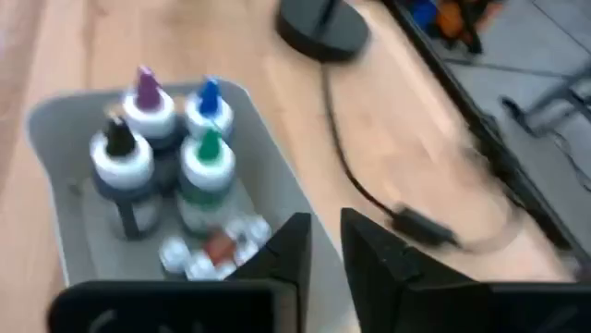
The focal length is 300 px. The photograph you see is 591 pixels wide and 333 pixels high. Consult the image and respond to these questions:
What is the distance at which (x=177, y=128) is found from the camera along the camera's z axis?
0.20 meters

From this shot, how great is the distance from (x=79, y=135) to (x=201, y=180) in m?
0.10

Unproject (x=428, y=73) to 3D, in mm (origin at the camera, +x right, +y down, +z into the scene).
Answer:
(221, -160, 505)

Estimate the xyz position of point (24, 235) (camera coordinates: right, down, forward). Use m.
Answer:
(-0.189, 0.046, 0.206)

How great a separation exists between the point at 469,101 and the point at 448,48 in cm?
249.4

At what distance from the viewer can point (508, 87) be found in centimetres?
252.5

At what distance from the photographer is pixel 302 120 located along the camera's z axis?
13.81 inches

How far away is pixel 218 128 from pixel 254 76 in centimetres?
20.5

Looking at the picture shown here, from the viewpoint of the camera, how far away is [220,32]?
15.39 inches

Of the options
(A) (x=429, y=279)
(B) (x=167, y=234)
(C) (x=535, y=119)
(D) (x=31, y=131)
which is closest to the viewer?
(A) (x=429, y=279)

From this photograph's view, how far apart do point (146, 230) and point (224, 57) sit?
0.23 metres

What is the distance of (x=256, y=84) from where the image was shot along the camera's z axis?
14.17 inches

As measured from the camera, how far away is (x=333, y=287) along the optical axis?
6.87 inches

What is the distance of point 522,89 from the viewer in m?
2.58

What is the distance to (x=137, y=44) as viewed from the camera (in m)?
0.34

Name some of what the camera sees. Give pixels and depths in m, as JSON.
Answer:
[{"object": "tray", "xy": [300, 202], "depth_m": 0.205}]

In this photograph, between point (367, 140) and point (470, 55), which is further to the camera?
point (470, 55)

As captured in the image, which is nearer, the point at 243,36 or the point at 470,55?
the point at 243,36
